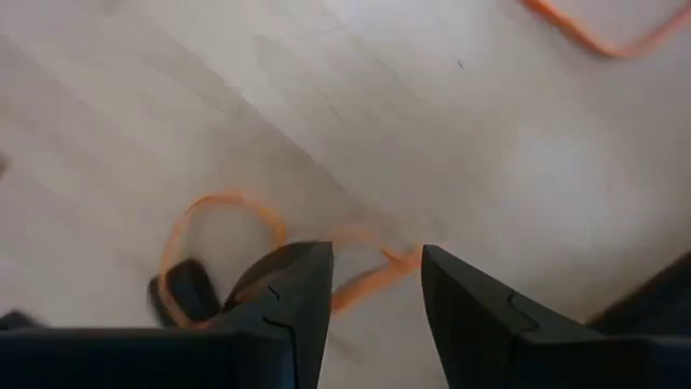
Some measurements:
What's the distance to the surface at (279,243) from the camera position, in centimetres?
Approximately 16.3 centimetres.
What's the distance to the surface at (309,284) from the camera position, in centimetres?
Approximately 7.5 centimetres.
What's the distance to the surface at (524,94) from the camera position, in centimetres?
Approximately 13.5 centimetres.
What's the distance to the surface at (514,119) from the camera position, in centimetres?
Approximately 13.8 centimetres.
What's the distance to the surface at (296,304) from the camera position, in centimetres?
Approximately 6.6 centimetres.
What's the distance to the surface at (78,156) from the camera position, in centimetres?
Approximately 15.6 centimetres.
